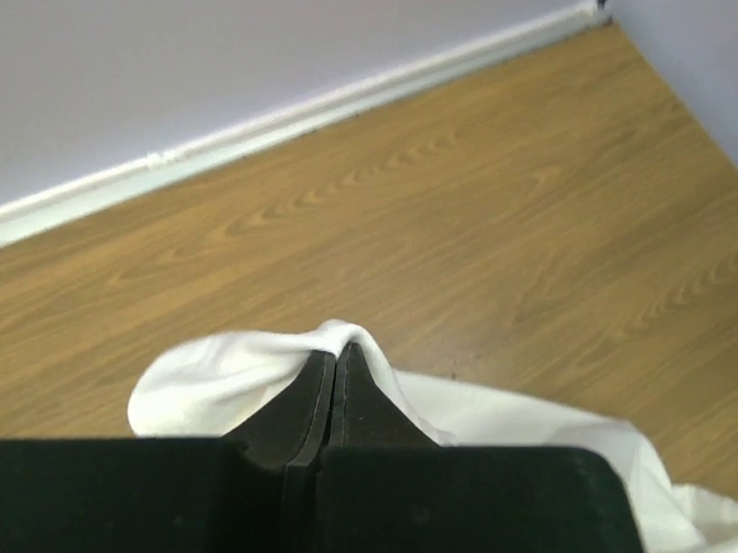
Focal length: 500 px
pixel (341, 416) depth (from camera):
3.5 in.
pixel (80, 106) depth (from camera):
14.5 in.
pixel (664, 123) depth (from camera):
20.7 in.
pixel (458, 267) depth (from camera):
17.2 in.
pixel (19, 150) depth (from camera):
14.7 in.
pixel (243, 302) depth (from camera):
15.9 in.
